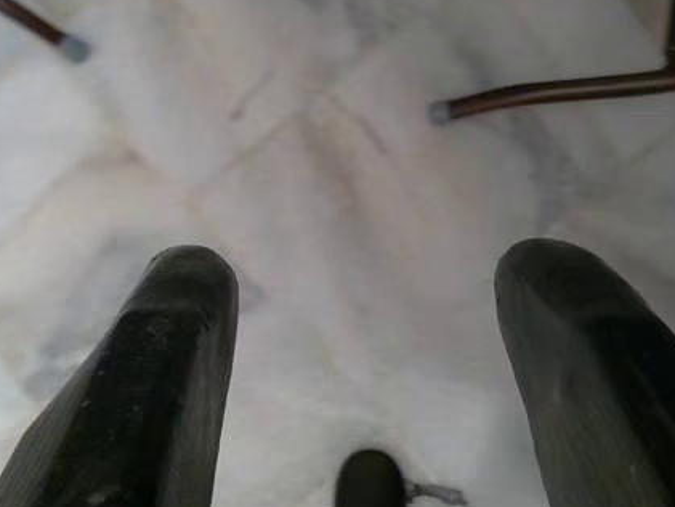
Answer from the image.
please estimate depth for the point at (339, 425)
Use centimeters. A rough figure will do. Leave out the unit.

65

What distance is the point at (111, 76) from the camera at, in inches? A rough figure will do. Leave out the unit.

29

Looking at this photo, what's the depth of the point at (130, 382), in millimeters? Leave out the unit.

62

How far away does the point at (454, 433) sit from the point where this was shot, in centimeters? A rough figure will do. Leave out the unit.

64

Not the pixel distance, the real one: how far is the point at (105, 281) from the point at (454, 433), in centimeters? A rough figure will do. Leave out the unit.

39

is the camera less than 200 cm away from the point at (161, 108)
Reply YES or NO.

YES

